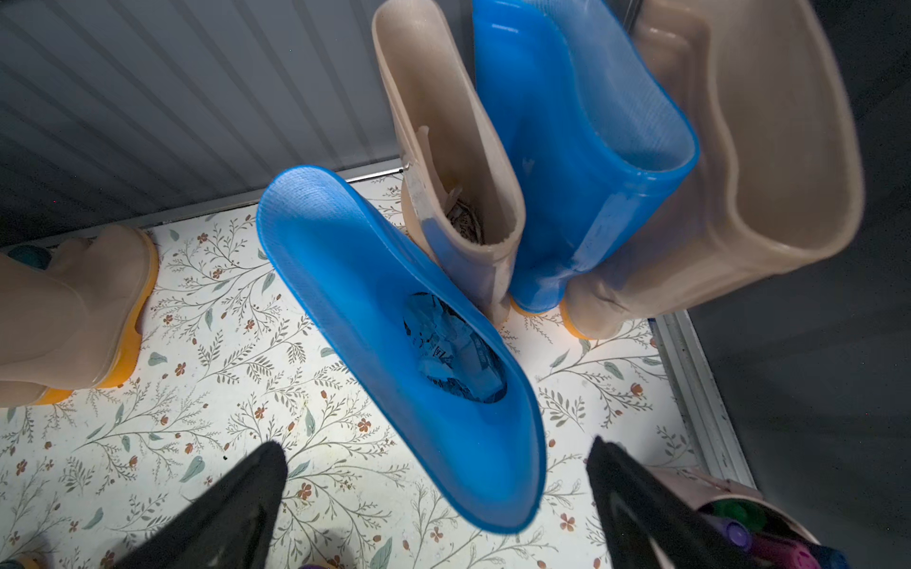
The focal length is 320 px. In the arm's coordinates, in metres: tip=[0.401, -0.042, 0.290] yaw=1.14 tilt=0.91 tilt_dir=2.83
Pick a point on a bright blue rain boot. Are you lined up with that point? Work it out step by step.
Bright blue rain boot: pixel (596, 135)
Going straight down, the gripper lands at: (480, 445)
Error right in the picture ≈ 0.066 m
Error up in the picture ≈ 0.118 m
Picture right, in the arm's axes = (cos(yaw), sin(yaw)) = (cos(1.14), sin(1.14)) = (0.418, 0.909)
Picture up, in the arm's axes = (-sin(yaw), cos(yaw)) = (-0.909, 0.418)
Move = error right · picture right + error up · picture up = 0.066 · (0.418, 0.909) + 0.118 · (-0.909, 0.418) = (-0.080, 0.109) m
Target = tip + move = (0.401, -0.042) + (-0.080, 0.109) = (0.321, 0.067) m
Length of the move = √((-0.080)² + 0.109²) = 0.135 m
Lined up (within 0.02 m)? 0.135 ≥ 0.02, so no
